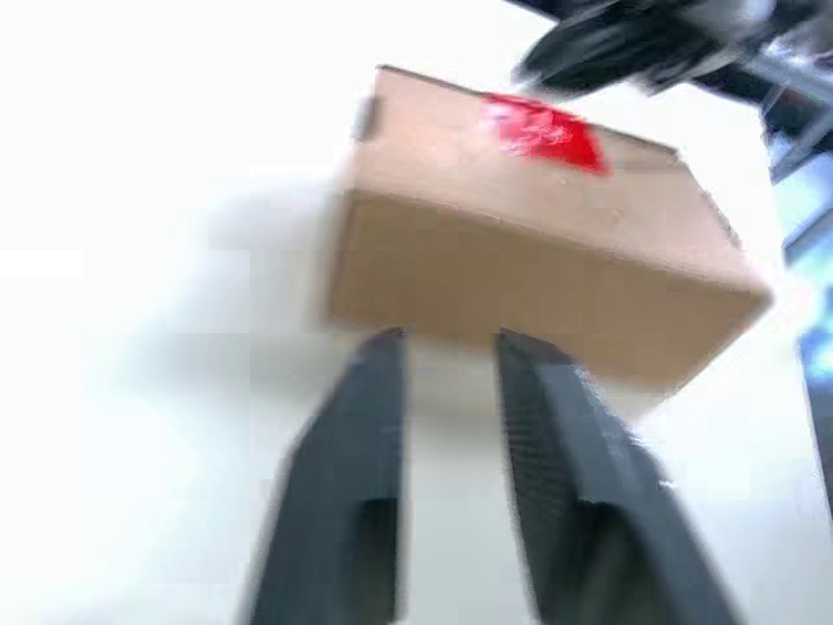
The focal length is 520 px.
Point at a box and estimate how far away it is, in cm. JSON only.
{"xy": [617, 266], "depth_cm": 16.1}
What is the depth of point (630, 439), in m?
0.063
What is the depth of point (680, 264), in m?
0.162
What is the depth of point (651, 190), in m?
0.193
